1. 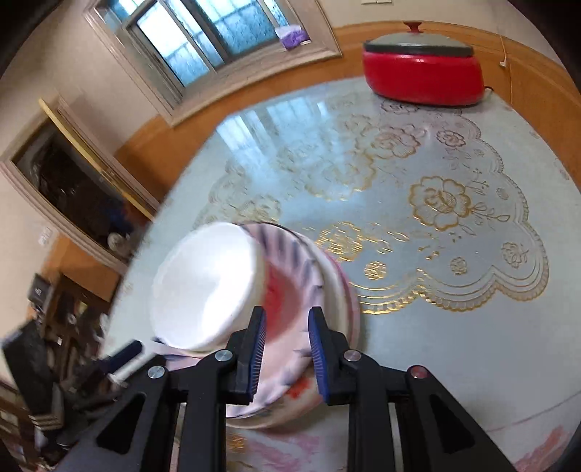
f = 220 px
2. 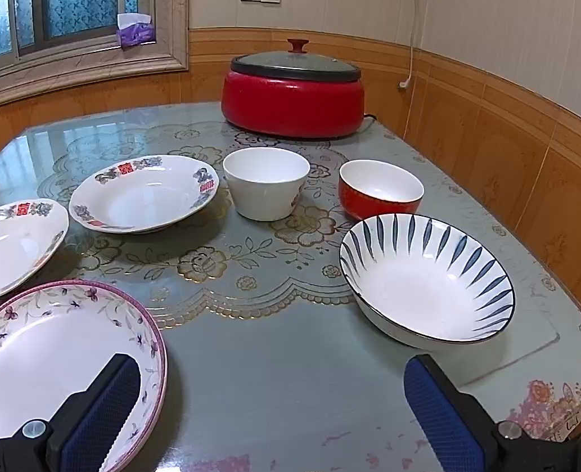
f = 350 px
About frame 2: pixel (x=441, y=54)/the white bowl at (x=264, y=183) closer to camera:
The white bowl at (x=264, y=183).
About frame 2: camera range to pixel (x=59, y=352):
9 inches.
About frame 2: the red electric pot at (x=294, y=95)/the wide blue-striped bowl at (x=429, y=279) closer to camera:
The wide blue-striped bowl.
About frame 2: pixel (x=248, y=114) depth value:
26 inches.
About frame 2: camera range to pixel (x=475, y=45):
45 inches.
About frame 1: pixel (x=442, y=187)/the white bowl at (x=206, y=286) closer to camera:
The white bowl at (x=206, y=286).
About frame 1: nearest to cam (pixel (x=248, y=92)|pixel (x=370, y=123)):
Pixel (x=370, y=123).
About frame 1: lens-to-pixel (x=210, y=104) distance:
50 inches.
